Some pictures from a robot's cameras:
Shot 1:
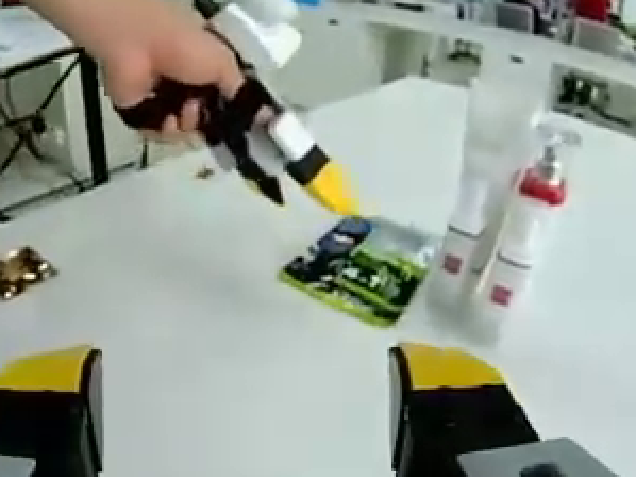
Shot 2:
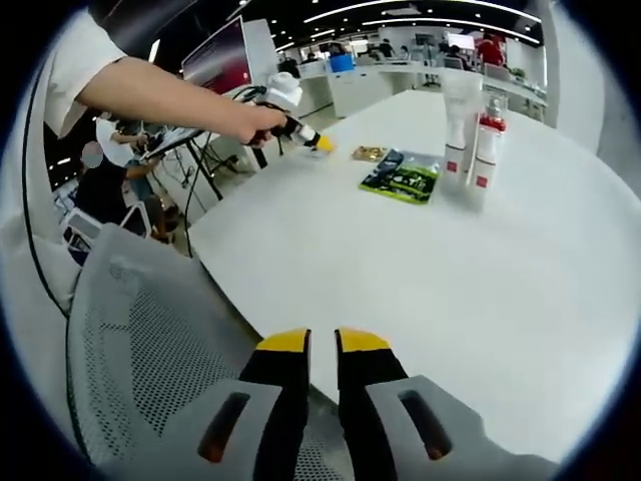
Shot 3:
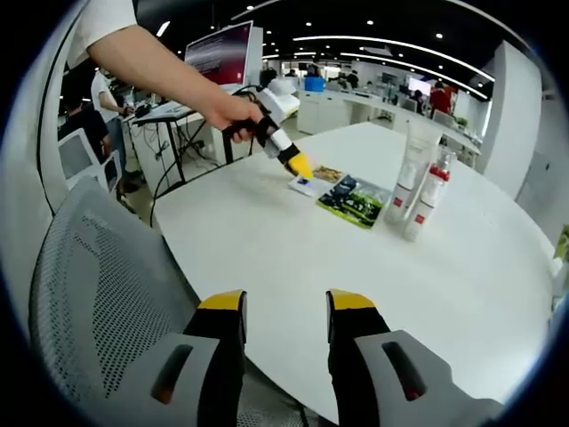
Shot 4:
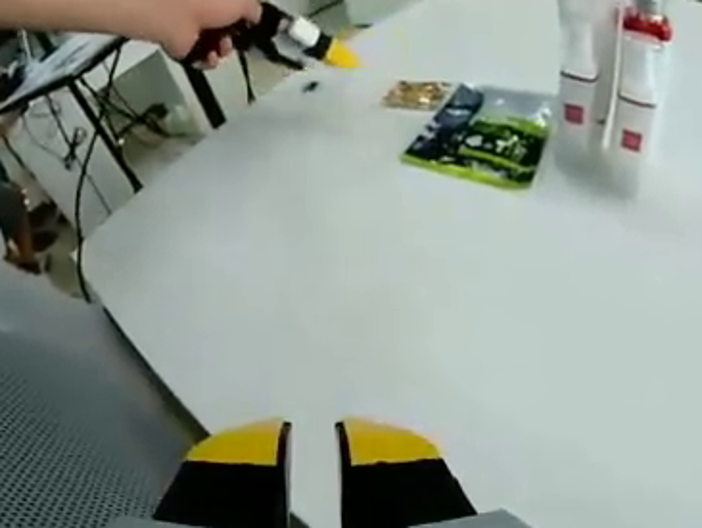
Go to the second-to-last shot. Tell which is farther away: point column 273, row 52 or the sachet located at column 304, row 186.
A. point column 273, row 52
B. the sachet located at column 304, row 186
A
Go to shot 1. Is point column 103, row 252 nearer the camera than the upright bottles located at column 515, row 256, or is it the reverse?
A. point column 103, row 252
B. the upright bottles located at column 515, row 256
B
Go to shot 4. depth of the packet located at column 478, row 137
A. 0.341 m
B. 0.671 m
A
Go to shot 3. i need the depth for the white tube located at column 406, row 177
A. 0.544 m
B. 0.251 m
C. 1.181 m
B
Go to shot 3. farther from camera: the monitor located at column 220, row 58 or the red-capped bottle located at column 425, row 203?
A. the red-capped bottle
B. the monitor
B
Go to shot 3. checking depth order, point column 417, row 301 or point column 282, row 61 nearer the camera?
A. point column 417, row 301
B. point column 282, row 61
A
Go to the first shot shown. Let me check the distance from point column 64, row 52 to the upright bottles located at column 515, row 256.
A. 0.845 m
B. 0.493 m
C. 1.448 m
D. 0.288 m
B
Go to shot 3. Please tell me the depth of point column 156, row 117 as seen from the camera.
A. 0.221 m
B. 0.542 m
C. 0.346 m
C
